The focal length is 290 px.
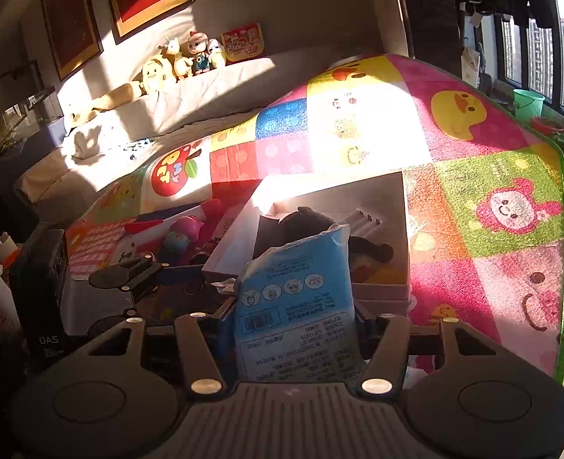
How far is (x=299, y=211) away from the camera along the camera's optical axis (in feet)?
1.013

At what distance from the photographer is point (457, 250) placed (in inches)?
11.86

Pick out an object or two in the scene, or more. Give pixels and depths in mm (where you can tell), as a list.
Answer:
- black case (47,300)
- box (370,203): 373 mm
- blue plastic packet (294,304): 110 mm

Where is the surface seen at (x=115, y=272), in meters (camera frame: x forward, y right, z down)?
(0.256, -0.168, 0.043)

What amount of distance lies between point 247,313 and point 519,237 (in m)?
0.354

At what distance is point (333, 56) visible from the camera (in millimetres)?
1199

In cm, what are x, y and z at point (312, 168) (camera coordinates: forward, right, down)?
(47.6, 5.0, -10.3)

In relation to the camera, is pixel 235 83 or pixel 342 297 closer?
pixel 342 297

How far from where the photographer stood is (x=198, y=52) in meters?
1.466

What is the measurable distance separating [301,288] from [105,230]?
628mm

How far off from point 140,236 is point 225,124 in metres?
0.982

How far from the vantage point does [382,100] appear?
0.465m

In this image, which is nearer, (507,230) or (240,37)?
(507,230)

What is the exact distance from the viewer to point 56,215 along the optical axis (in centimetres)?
151.6

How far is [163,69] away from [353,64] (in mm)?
1474

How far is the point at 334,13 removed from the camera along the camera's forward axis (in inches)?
47.46

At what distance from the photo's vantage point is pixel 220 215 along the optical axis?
488mm
